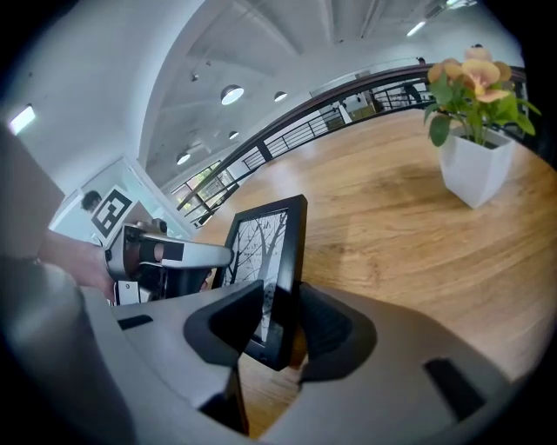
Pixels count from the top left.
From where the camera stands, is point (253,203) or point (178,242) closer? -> Point (178,242) is nearer the lens.
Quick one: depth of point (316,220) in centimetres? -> Maybe 18.0 cm.
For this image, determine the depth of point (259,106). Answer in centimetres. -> The depth is 418.1 cm.
